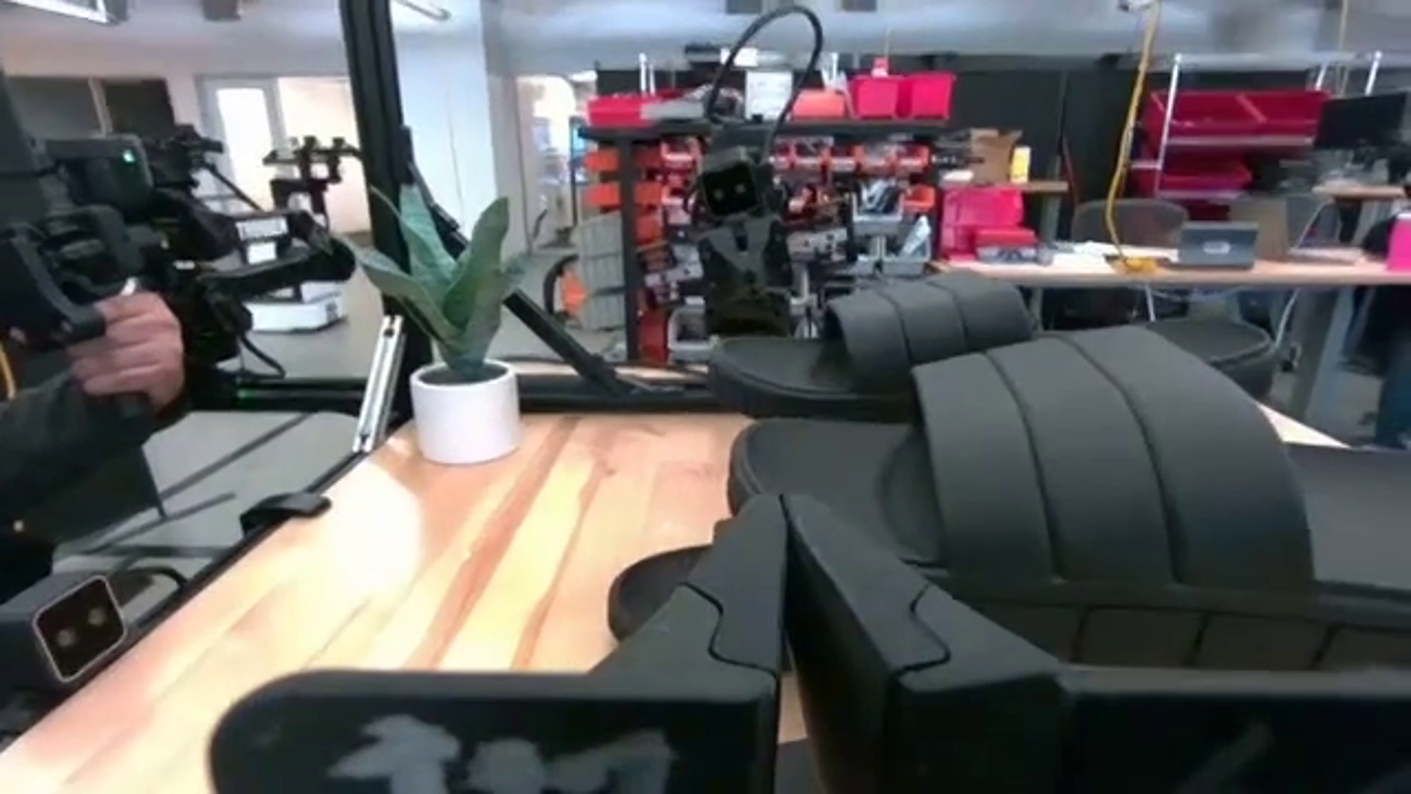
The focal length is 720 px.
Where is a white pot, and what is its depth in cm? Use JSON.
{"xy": [464, 411], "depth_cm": 62.9}
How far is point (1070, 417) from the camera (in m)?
0.169
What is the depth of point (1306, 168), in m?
3.422
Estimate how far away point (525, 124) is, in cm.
425.7
